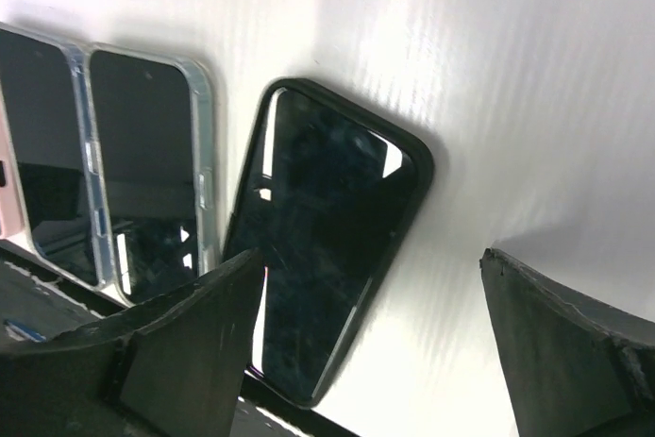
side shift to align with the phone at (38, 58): left 6.8 inches
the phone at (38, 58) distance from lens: 8.2 inches
